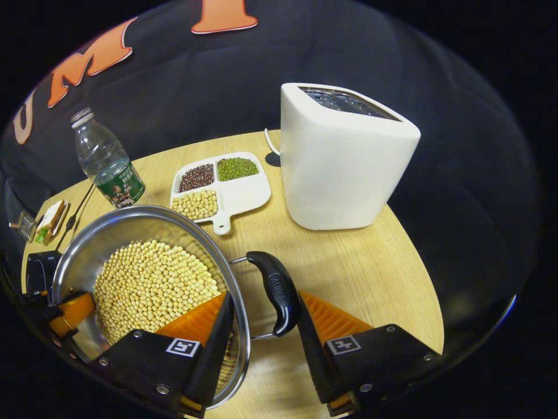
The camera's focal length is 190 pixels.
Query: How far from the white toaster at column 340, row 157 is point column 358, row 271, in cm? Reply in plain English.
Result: That's roughly 14.3 cm.
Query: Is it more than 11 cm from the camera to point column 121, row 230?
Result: Yes.
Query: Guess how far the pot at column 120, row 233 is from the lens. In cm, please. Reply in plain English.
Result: 17.3 cm from the camera.
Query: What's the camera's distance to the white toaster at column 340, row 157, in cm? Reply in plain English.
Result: Roughly 14.1 cm from the viewpoint.
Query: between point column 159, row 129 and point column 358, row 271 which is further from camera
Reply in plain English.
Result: Point column 159, row 129.
